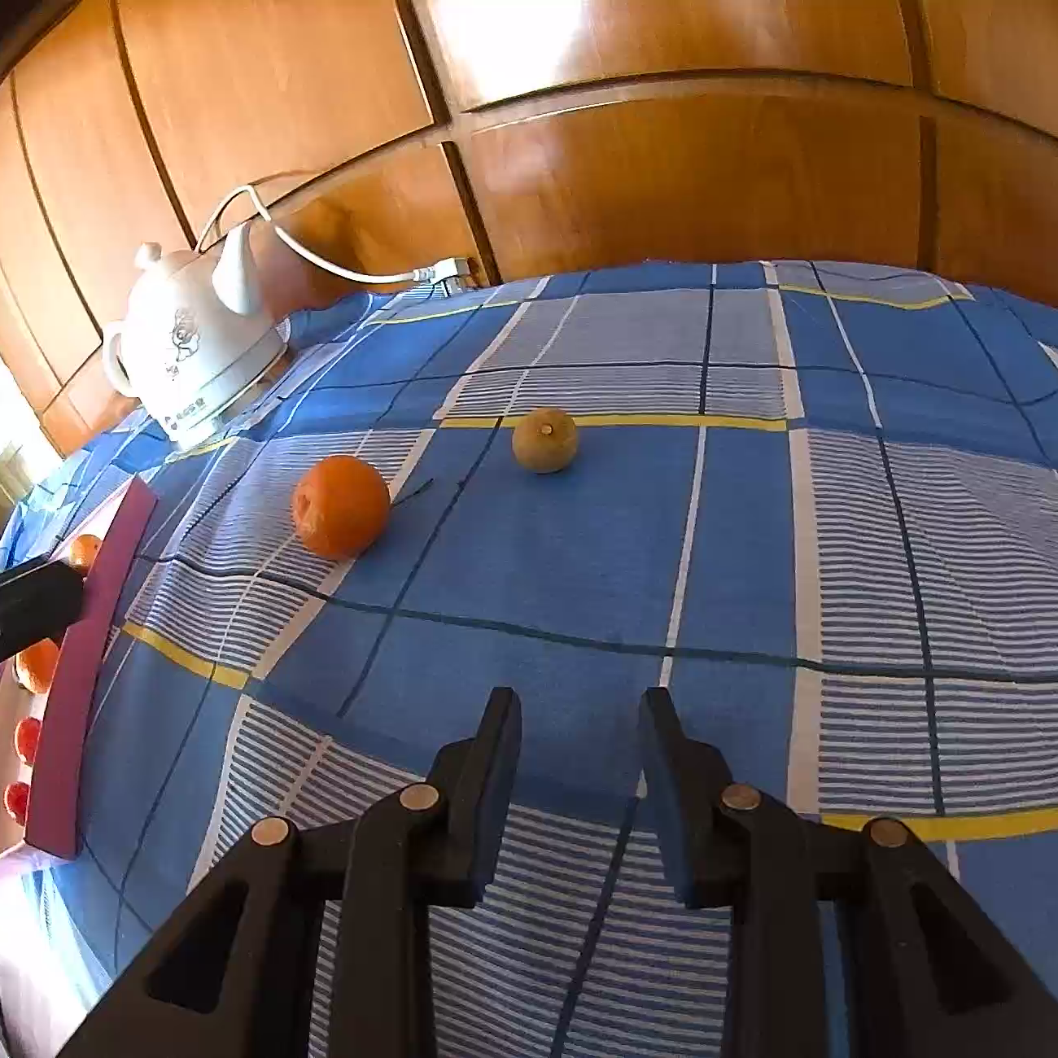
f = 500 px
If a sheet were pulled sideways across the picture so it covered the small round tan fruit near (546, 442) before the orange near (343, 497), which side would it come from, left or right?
right
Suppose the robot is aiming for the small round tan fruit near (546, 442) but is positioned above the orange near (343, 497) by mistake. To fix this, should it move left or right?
right
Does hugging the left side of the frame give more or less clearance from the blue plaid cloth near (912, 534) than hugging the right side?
more
